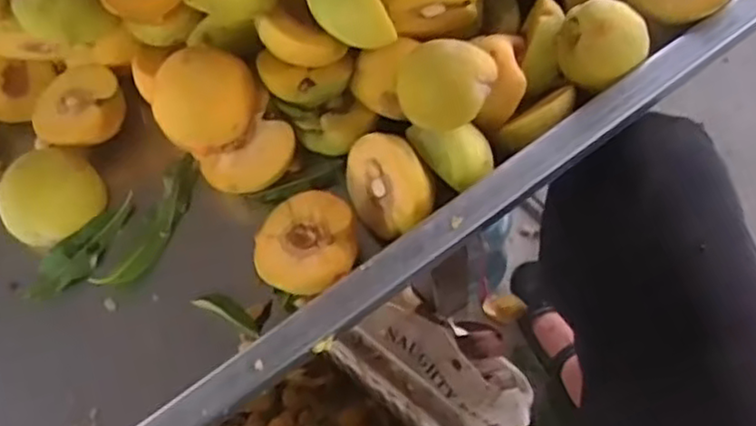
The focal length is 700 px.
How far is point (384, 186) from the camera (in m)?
0.41
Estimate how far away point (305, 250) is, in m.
0.41
